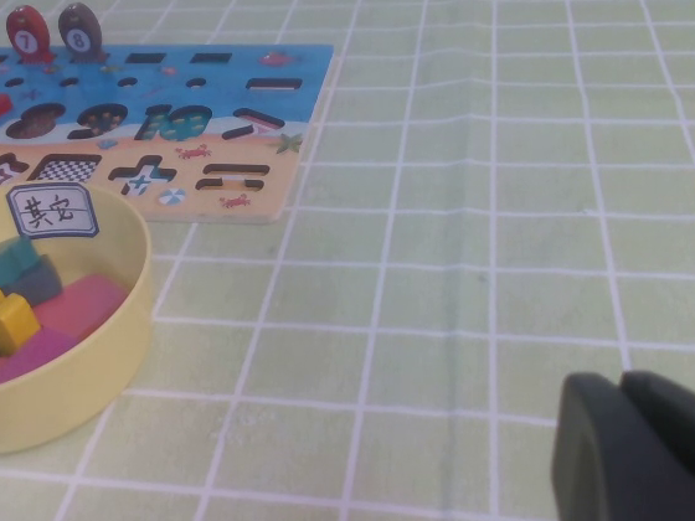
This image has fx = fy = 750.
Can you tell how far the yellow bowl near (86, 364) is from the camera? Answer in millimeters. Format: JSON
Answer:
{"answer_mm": 278}
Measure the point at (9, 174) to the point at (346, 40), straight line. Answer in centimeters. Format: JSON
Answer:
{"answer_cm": 24.2}
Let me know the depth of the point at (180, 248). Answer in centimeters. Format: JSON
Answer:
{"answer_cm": 37.7}
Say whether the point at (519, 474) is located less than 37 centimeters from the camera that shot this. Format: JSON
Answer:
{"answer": true}
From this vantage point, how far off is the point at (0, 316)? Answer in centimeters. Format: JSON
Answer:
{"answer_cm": 30.7}
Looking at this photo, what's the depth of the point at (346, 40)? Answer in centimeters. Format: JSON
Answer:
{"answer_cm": 53.3}
